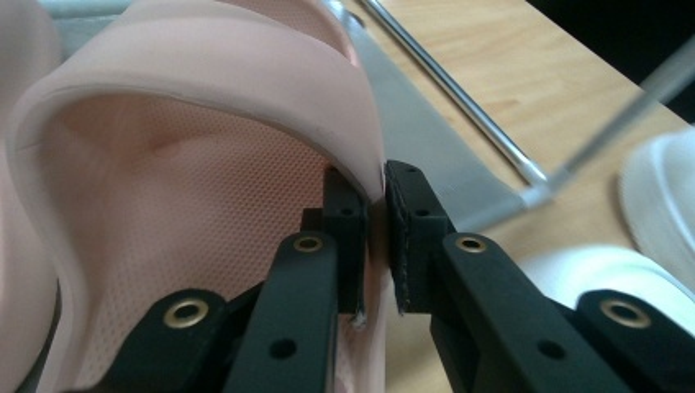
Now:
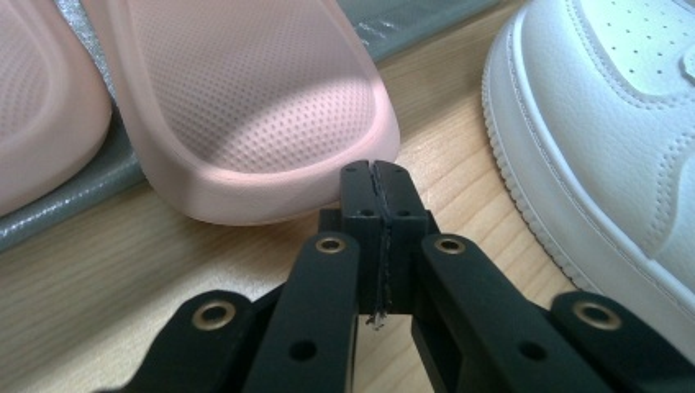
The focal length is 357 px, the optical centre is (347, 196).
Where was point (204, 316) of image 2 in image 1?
on the gripper
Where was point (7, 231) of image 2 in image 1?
out of view
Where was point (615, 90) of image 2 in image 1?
out of view
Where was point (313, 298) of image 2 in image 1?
on the gripper
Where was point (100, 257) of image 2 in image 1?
out of view
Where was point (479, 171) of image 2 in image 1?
out of view
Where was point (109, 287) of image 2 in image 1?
out of view
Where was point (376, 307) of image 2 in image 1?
on the gripper
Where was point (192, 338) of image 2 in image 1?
on the gripper
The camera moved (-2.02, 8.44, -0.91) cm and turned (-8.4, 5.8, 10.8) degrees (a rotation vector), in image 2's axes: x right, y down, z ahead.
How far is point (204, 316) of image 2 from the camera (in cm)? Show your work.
Same point in image 1: it moves with the camera, so can't triangulate
Estimated depth ≈ 6.0 cm
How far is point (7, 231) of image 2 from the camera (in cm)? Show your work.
Same point in image 1: out of view, so can't triangulate
Estimated depth ≈ 11.1 cm
